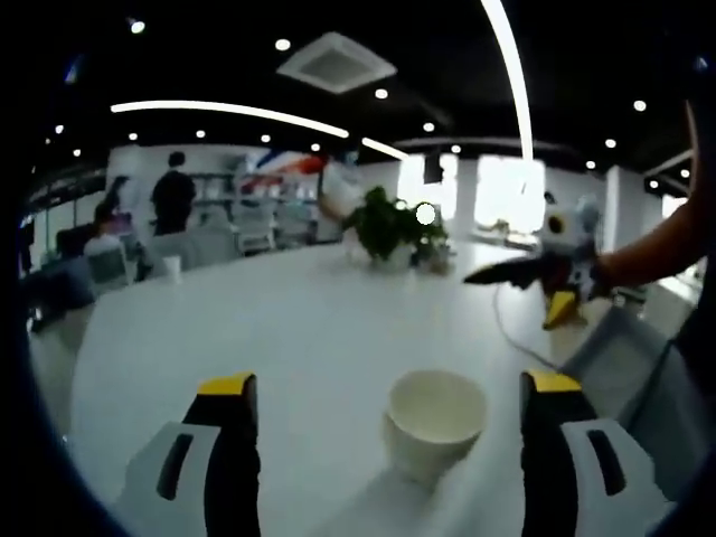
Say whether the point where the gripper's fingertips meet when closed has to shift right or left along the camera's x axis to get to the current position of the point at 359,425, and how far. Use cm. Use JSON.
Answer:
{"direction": "left", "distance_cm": 2.3}

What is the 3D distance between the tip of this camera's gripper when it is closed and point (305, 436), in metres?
0.174

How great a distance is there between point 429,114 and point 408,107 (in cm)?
42.1

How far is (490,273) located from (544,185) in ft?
17.261

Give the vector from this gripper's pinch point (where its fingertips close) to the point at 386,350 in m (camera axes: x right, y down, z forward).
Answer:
(0.011, 0.079, 0.269)

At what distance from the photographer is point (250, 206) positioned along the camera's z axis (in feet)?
14.460

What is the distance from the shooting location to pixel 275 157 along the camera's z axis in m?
4.643

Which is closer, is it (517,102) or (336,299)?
(336,299)

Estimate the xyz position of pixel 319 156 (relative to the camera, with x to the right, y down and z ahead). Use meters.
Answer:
(-1.626, -3.102, 5.513)

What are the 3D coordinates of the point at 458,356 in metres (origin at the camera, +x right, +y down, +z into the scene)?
(0.131, 0.140, 0.377)

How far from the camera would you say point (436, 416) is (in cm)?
13.0

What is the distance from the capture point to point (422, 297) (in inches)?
25.49

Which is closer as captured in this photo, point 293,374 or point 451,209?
point 293,374

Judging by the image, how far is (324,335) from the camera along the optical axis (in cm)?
43.1

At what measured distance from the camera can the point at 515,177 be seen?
4273mm

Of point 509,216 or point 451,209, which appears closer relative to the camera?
point 509,216

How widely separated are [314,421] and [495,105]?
4.124 m

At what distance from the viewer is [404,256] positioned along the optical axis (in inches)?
34.28

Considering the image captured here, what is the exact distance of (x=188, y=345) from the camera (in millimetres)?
320

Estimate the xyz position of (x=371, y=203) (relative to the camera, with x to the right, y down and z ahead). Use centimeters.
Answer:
(-3.4, -25.6, 82.2)

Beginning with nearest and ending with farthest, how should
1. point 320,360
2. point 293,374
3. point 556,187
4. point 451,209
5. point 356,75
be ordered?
point 293,374 → point 320,360 → point 356,75 → point 556,187 → point 451,209

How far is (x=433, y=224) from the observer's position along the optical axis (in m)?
0.840

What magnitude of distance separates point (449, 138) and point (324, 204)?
3.956 m

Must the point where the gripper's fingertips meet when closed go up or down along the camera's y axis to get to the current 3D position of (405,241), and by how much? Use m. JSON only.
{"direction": "up", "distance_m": 0.169}

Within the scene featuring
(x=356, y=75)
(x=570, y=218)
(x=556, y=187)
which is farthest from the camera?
(x=556, y=187)

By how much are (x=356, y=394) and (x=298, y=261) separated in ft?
2.677

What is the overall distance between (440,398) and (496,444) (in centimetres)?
14.9
